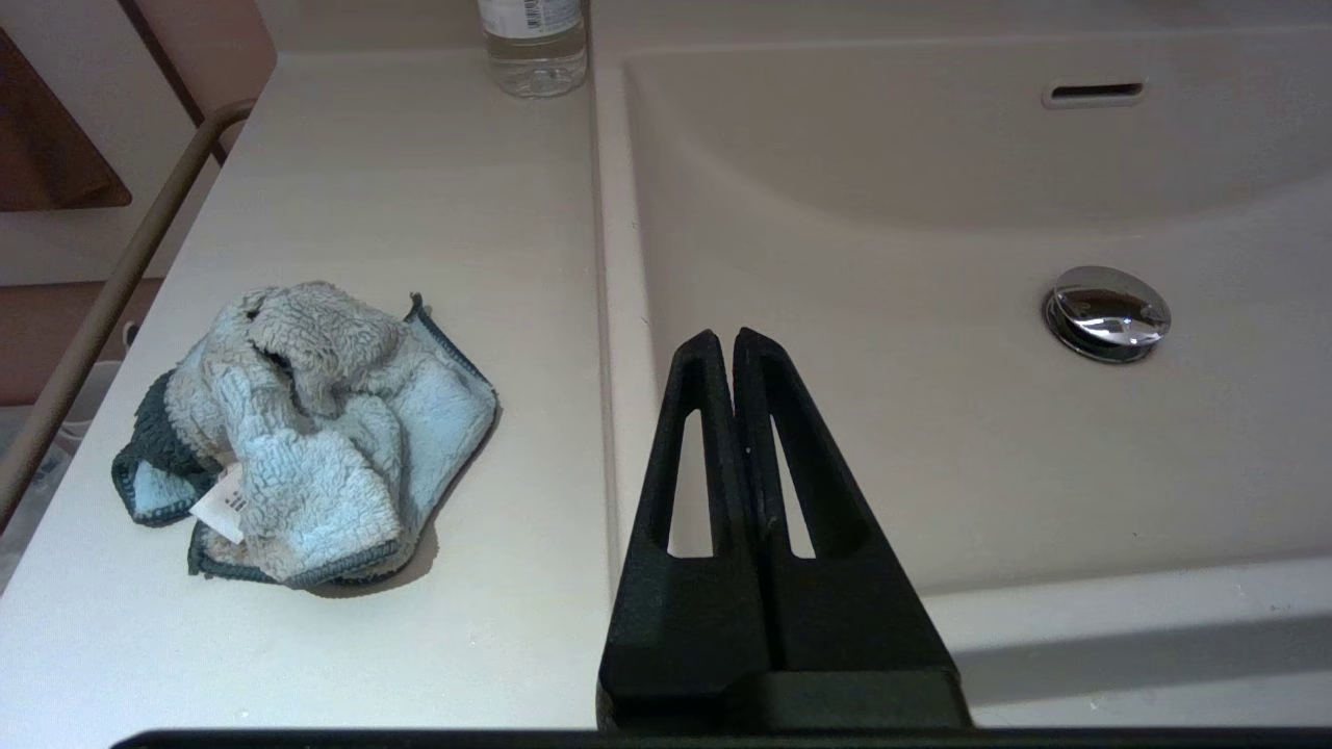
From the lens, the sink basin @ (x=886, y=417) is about 33.8 centimeters away.
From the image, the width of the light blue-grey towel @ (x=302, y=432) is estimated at 14.3 centimeters.
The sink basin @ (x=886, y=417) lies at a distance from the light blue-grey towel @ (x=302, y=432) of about 25.8 centimeters.
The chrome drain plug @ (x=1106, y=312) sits 38.5 centimeters from the camera.
